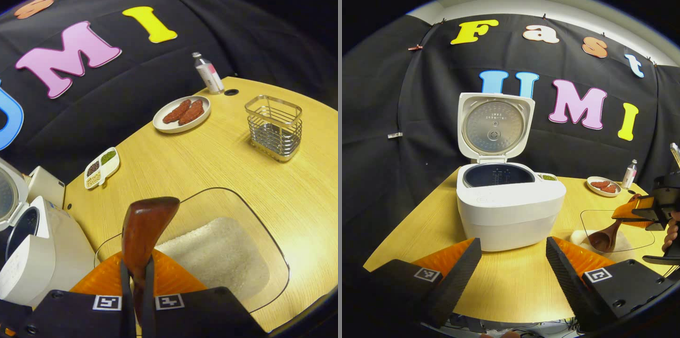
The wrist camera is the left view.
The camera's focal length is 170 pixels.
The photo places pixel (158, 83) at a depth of twenty-six inches.
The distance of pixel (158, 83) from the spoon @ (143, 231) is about twenty-nine inches.
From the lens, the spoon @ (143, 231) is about four inches away.
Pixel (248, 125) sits fifteen inches from the camera.
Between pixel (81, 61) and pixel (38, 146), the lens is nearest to pixel (81, 61).
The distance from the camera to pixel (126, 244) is four inches.
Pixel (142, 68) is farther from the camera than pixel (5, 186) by thirteen inches.
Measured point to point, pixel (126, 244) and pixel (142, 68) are thirty inches apart.
